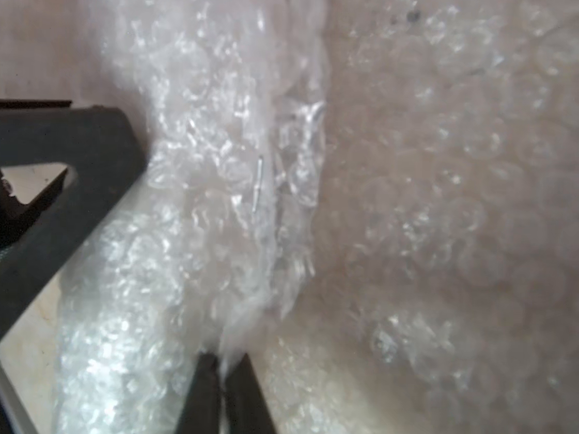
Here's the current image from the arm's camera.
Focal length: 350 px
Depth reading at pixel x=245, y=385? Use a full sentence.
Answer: The z-distance from the camera to pixel x=245, y=385 is 0.082 m.
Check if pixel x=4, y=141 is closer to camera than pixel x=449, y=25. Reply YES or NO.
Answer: YES
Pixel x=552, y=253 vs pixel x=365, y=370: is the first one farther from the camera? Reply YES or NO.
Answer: NO
